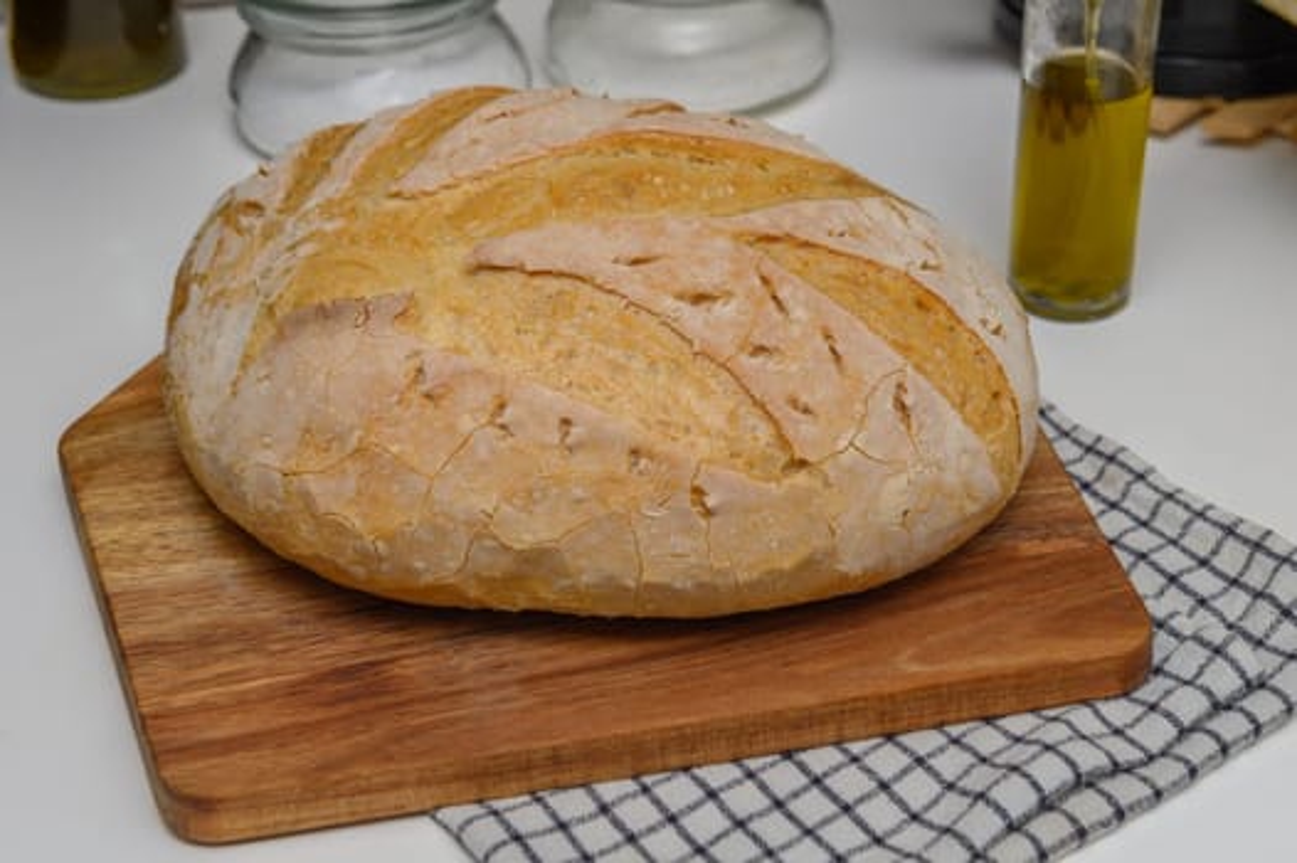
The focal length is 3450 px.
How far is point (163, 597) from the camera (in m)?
1.06
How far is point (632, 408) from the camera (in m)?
1.02
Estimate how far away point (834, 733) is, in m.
1.02
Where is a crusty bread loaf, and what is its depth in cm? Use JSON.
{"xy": [595, 363], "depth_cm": 102.9}
